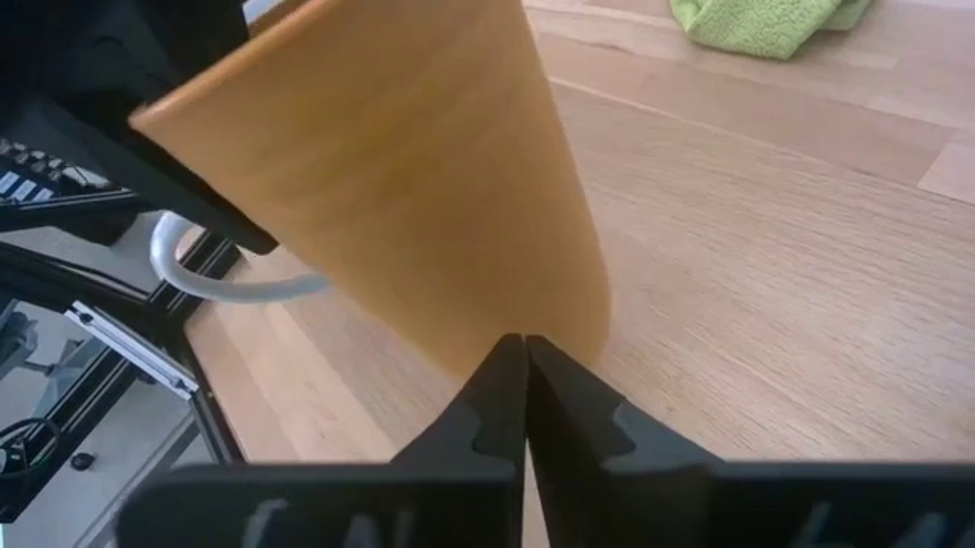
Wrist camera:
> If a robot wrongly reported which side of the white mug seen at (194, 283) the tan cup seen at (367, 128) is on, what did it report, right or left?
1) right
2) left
2
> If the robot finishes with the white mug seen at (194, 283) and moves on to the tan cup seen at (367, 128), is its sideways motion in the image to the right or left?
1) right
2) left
1
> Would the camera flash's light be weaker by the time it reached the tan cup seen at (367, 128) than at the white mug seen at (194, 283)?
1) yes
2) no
2
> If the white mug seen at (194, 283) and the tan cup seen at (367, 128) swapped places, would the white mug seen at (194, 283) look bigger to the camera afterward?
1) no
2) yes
2
